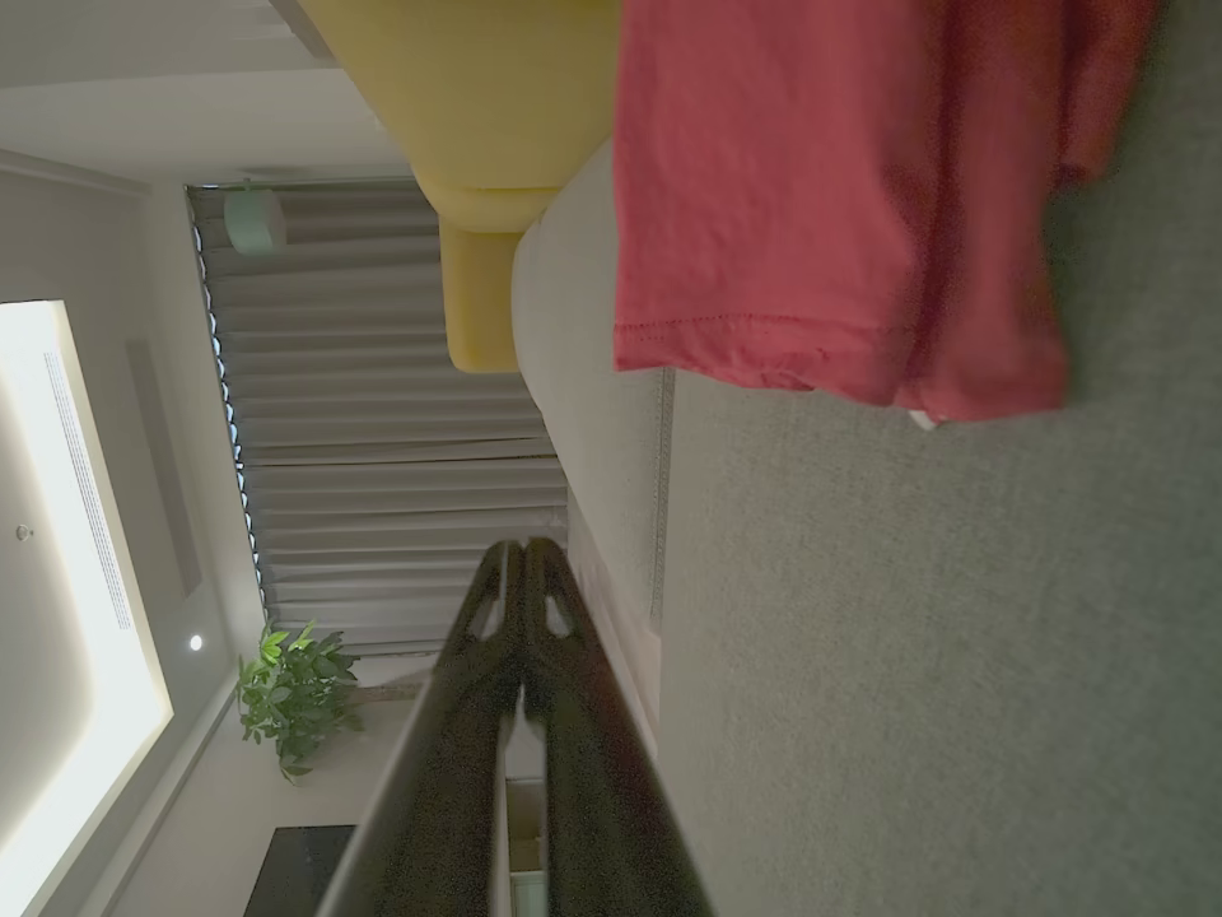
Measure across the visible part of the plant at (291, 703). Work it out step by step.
Actual size ≈ 56.4 cm
Edges: (241, 710), (350, 697)
Size in the image = √((350 - 241)² + (710 - 697)²) = 110 px
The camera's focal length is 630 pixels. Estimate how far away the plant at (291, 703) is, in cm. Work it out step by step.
Depth = focal length · actual size / size in the image = 630 · 56.4 / 110 = 323.0 cm
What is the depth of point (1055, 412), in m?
0.122
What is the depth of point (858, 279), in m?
0.133
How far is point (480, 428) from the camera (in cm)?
368.9
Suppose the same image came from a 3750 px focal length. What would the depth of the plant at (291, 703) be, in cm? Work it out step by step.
Depth = focal length · actual size / size in the image = 3750 · 56.4 / 110 = 1922.7 cm
